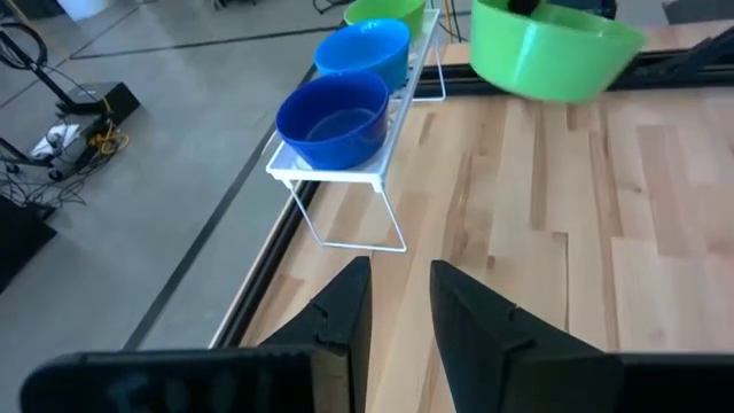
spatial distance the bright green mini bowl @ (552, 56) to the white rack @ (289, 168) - 10 inches
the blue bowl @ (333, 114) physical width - 5 inches
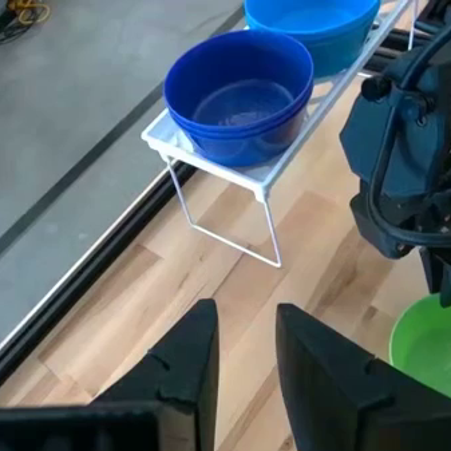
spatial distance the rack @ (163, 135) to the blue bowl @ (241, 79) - 3 inches
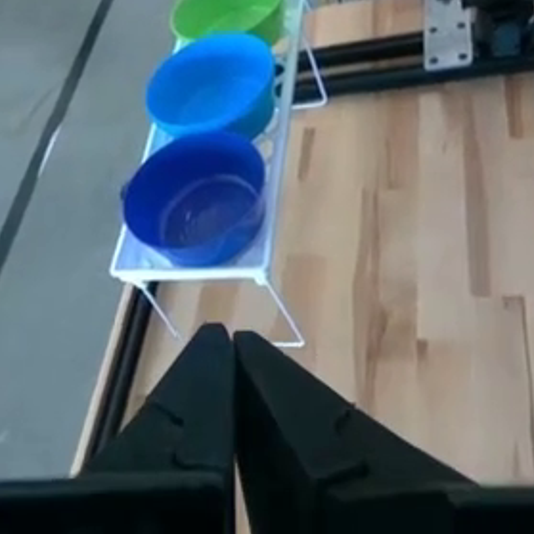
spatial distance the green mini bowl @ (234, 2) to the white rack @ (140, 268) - 13 inches
